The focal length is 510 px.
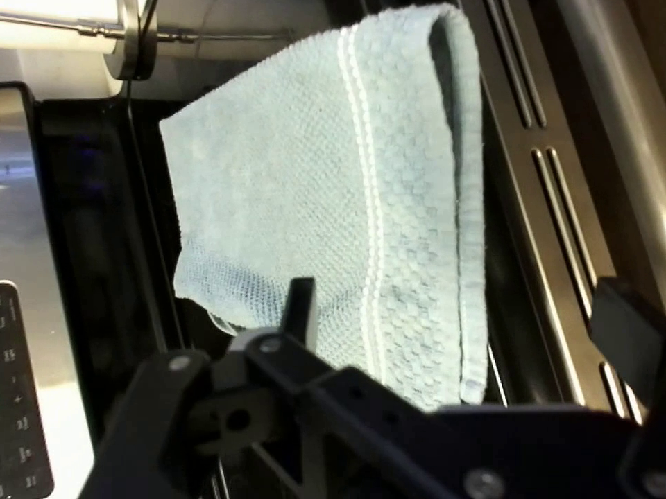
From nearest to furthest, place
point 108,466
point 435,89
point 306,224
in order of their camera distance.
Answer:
1. point 108,466
2. point 435,89
3. point 306,224

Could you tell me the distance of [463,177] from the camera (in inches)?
8.89

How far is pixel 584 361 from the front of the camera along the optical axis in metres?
0.243

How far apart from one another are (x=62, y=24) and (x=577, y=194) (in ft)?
1.951

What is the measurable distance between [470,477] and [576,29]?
0.244 meters

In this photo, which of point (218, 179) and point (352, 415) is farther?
point (218, 179)

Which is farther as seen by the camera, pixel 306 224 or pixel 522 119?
pixel 306 224

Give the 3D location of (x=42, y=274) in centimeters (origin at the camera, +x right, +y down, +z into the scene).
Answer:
(-34.0, 2.9, 62.0)

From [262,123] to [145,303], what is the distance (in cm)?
44.9

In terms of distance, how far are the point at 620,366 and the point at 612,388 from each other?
0.396 ft

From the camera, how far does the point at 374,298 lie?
0.906 ft

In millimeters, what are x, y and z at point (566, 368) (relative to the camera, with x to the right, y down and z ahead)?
(113, 58, 240)

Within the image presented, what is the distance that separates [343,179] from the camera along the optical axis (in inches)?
11.31

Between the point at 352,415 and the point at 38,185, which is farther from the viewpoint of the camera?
the point at 38,185

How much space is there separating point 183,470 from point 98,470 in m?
0.014

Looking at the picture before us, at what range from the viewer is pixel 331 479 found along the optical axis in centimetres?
10.1

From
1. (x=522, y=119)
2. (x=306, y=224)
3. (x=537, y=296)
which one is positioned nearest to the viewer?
(x=537, y=296)

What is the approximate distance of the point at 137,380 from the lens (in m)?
0.105

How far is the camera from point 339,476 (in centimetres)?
10.3

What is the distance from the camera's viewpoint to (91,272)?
684 mm

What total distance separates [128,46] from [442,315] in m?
0.560

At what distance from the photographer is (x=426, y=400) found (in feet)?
0.858

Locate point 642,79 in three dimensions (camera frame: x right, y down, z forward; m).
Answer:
(0.144, -0.079, 0.229)
